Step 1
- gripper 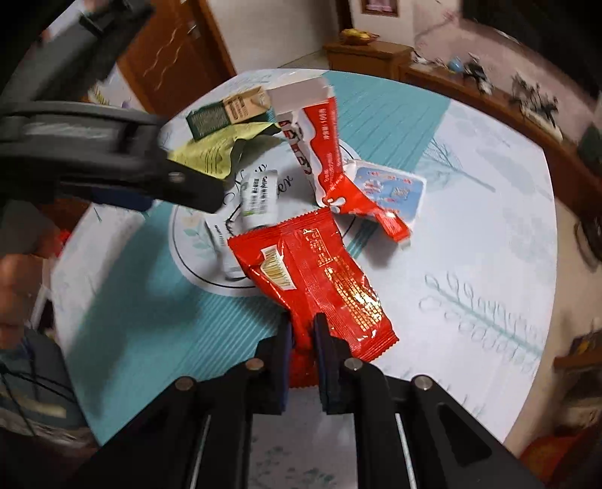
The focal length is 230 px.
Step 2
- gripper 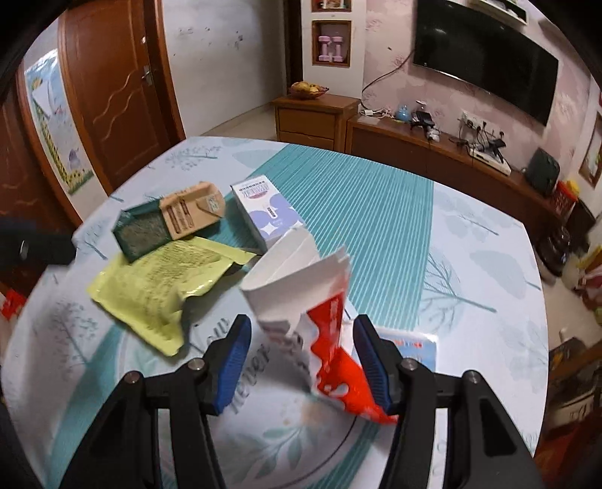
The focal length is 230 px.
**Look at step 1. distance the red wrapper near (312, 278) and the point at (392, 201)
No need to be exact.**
Roughly 4 inches.

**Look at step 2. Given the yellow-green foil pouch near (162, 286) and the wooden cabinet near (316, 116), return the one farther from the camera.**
The wooden cabinet, it's more distant.

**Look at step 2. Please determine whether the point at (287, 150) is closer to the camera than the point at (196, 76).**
yes

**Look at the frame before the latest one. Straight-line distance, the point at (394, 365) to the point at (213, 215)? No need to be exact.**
Approximately 8 inches.

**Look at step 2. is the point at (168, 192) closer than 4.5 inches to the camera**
no

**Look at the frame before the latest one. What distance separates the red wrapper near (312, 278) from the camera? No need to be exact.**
About 5 inches.

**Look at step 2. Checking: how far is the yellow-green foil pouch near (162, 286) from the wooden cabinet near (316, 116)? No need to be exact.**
Just about 54 inches.

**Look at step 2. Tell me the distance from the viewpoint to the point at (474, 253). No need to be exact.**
Estimated at 8 inches.

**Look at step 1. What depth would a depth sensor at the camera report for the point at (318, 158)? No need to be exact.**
It's about 6 inches away.

